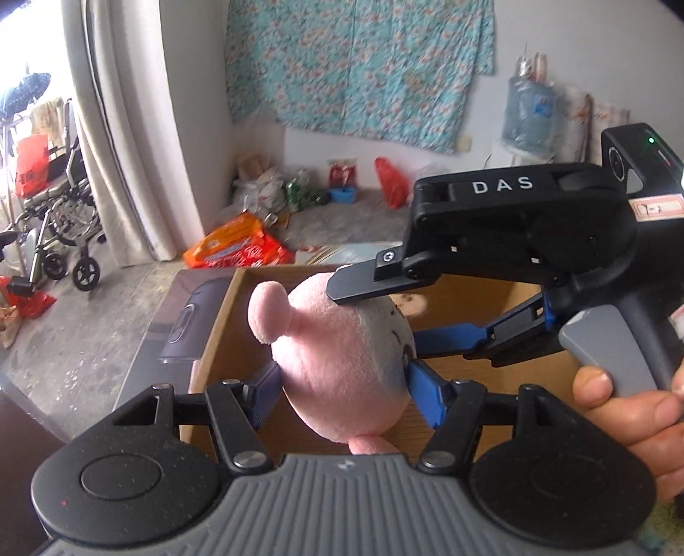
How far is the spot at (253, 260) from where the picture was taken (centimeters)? 124.9 centimeters
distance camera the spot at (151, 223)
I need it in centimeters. 111.2 centimeters
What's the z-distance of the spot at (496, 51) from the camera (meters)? 1.109 meters
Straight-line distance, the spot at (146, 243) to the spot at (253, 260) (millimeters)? 501 millimeters
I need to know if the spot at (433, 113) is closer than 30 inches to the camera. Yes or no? No
